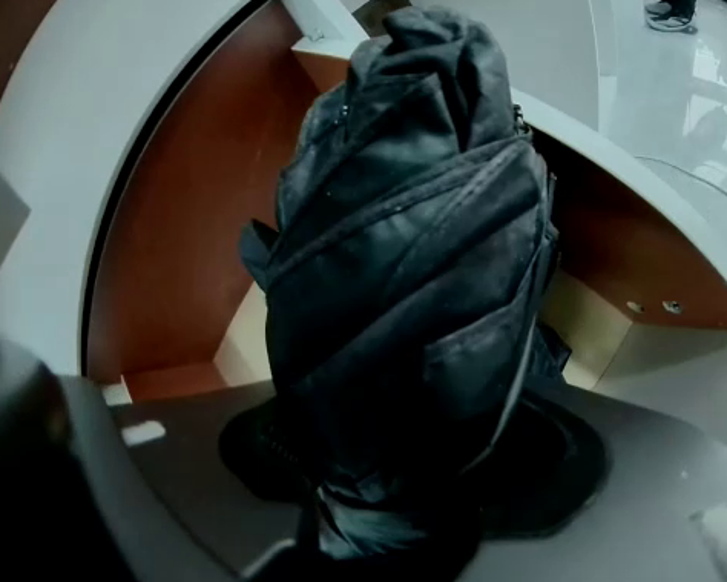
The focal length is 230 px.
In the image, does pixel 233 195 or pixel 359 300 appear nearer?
pixel 359 300

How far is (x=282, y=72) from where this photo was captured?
0.371 ft

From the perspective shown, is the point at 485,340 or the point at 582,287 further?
the point at 582,287

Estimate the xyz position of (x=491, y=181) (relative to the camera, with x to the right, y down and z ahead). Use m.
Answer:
(0.036, -0.031, 0.055)

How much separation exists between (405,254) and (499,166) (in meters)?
0.039

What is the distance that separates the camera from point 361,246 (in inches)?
2.79

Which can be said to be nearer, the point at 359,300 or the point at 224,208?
the point at 359,300

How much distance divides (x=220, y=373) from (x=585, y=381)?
332 mm

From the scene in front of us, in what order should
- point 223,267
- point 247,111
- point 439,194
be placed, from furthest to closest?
point 223,267 > point 247,111 > point 439,194

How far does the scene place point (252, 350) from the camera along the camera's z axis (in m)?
0.223

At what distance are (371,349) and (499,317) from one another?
41 mm

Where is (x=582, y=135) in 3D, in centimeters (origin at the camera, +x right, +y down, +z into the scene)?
(7.1, -5.1, 4.4)

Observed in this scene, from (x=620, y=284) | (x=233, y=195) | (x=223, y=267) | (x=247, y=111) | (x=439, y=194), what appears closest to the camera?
(x=439, y=194)

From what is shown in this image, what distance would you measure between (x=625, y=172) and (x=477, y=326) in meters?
0.074

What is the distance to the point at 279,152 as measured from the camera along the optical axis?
157 millimetres

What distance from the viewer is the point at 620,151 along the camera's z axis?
3.8 centimetres

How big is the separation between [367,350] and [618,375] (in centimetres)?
19.0

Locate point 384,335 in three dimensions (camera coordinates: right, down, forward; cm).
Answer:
(0.6, 1.4, 7.3)

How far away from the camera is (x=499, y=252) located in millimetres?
61

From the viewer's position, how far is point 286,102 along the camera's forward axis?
13.0 cm

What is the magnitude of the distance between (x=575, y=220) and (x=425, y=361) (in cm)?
9.8

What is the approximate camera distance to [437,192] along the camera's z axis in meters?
0.060

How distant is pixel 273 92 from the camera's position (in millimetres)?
120
